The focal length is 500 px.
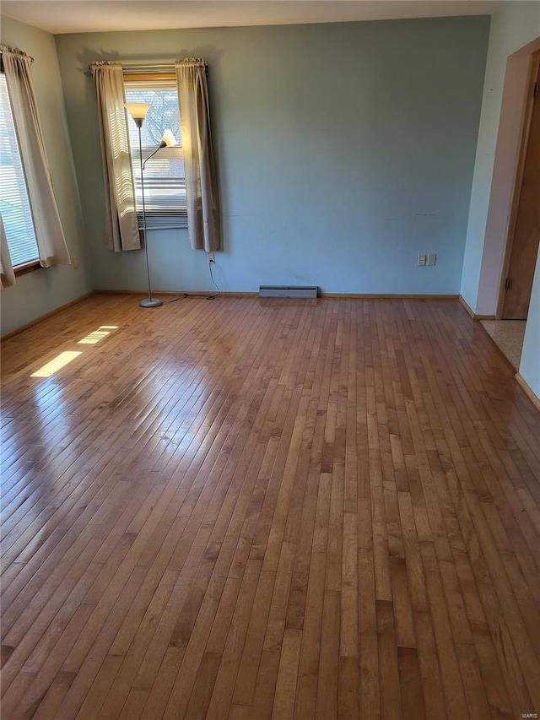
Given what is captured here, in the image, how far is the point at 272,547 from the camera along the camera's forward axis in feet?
6.57

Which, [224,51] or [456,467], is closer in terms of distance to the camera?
[456,467]

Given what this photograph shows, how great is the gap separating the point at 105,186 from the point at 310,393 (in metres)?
3.55

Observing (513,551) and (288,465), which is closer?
(513,551)

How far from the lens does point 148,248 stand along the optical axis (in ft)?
18.5

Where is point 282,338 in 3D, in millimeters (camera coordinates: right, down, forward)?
(107, -193, 4371)

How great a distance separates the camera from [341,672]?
4.98 feet

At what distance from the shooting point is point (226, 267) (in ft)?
18.5

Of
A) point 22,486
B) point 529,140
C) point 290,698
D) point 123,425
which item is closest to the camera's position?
point 290,698

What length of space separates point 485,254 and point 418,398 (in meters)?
2.02

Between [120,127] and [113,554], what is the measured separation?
456 centimetres

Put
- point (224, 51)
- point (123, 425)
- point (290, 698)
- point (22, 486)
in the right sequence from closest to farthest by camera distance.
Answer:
point (290, 698) → point (22, 486) → point (123, 425) → point (224, 51)

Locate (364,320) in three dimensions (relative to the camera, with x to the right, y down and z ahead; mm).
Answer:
(904, -381, 4781)

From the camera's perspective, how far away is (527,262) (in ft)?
14.6

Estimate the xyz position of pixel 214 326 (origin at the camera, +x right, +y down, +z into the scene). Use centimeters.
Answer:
(-53, -32, 475)

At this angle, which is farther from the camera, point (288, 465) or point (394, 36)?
point (394, 36)

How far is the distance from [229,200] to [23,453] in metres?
3.57

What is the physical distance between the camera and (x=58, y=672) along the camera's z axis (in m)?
1.54

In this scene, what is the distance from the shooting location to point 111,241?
552 cm

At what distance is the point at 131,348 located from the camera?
420 centimetres

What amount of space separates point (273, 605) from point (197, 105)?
15.4 ft

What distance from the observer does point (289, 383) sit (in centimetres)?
347

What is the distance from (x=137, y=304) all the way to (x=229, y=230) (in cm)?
130
